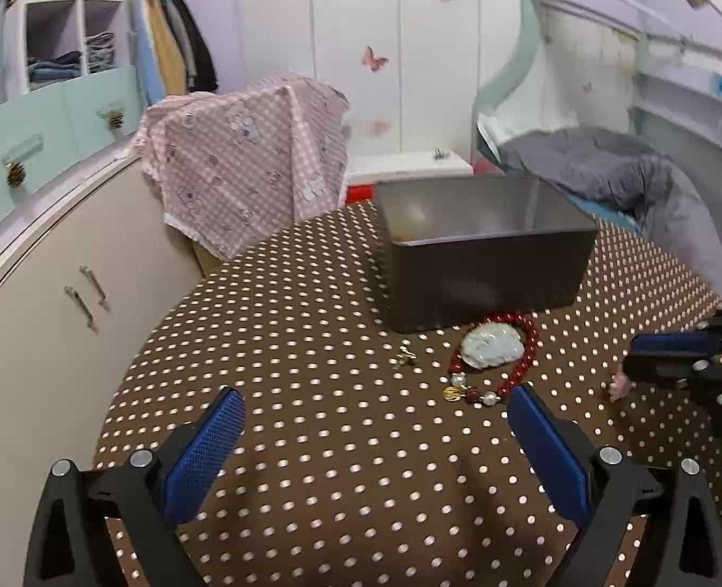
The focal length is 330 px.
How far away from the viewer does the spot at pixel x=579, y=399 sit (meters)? 0.155
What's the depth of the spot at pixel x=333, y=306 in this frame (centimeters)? 23.8
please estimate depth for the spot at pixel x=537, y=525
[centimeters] 10.7
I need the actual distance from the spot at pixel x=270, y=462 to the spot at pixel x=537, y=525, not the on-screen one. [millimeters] 136
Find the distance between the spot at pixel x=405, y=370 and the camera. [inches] 7.4
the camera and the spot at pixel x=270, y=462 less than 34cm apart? yes
